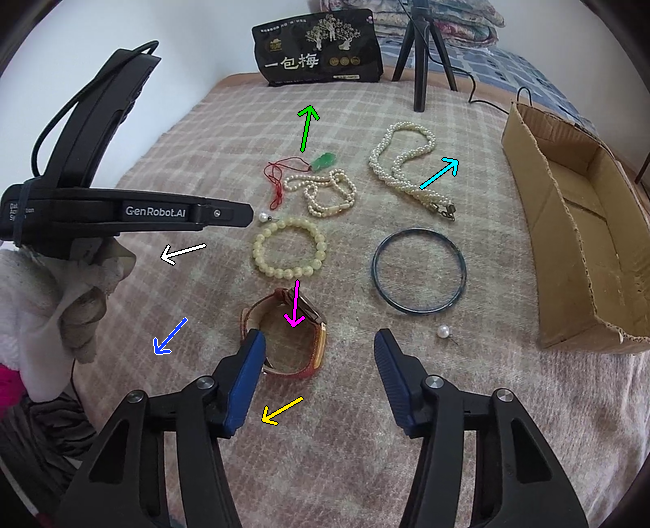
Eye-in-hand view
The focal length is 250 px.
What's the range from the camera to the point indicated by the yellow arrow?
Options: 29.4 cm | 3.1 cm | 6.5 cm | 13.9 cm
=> 13.9 cm
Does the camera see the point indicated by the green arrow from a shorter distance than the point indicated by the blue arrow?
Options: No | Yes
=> No
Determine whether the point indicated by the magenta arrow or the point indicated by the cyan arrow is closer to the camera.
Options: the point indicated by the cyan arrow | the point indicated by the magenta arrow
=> the point indicated by the magenta arrow
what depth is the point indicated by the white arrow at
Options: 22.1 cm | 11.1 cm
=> 22.1 cm
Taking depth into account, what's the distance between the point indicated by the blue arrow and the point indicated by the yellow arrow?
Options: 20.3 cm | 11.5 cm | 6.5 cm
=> 11.5 cm
